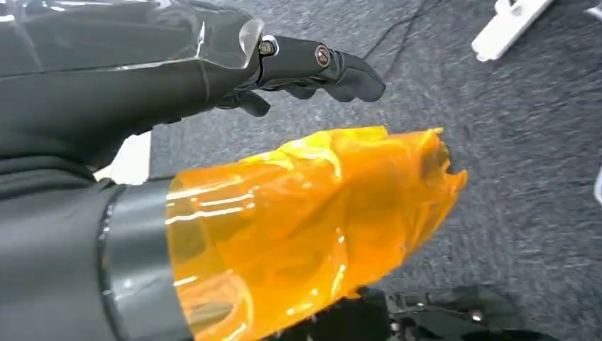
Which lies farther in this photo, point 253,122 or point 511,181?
point 253,122

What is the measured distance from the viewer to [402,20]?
66.0cm

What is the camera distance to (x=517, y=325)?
45.7 centimetres

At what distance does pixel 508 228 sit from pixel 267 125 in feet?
1.906

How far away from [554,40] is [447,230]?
368 mm

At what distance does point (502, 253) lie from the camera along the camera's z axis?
490mm

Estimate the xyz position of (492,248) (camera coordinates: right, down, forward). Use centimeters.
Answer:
(30.8, 12.6, 49.9)

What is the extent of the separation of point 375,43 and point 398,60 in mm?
75

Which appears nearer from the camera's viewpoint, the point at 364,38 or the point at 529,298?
the point at 529,298

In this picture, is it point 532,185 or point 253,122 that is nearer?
point 532,185

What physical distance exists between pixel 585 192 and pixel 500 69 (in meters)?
0.242

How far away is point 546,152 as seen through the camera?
0.484m

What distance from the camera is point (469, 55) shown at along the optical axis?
573mm

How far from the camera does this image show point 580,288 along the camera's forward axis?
1.423 ft

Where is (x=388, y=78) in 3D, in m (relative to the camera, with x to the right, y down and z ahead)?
(0.177, -0.202, 0.653)

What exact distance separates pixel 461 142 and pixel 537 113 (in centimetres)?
12.2

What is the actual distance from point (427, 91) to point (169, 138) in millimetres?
835

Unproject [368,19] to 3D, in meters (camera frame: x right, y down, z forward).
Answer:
(0.146, -0.357, 0.708)

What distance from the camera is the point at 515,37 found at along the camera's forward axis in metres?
0.525

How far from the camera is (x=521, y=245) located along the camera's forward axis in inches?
18.86

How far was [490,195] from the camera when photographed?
20.21 inches
